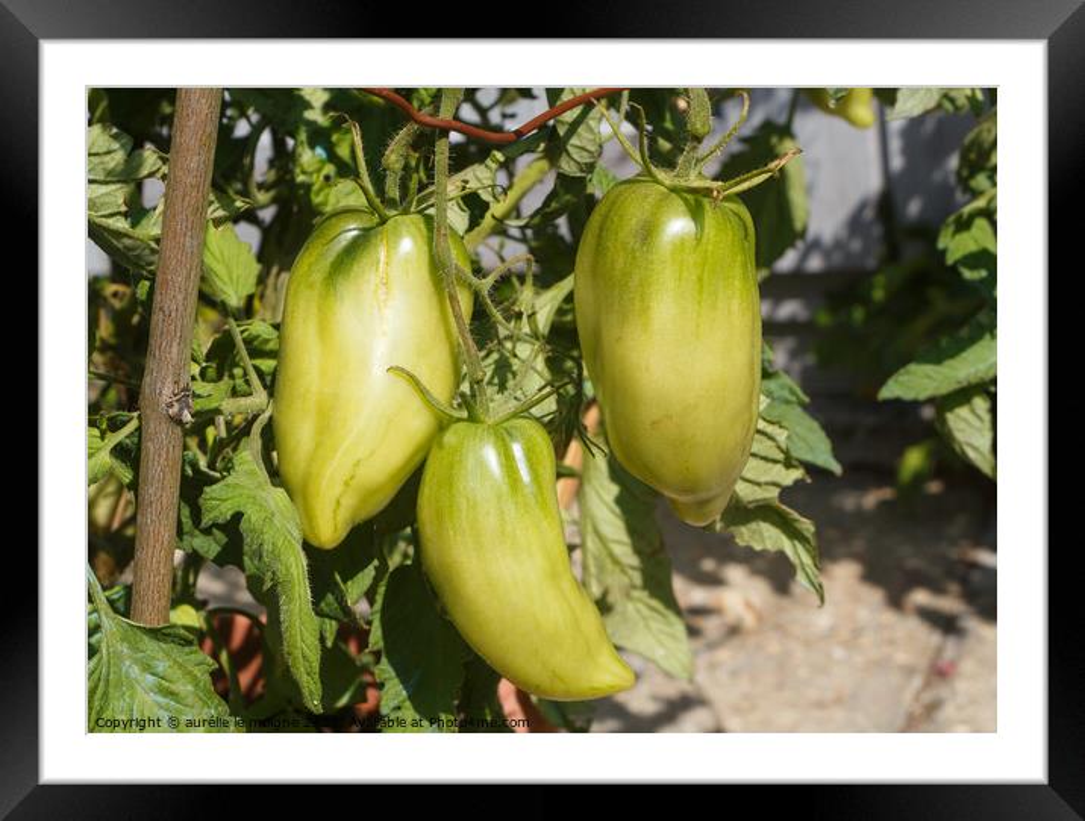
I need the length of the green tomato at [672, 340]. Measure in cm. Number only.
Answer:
9.8
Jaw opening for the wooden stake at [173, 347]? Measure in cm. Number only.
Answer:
1.1
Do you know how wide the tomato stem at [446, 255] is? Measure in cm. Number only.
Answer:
0.4
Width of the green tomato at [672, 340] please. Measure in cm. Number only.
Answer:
5.0
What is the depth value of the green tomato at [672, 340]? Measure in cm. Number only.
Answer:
50.8
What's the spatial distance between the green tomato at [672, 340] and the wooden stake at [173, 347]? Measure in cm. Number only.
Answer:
15.6
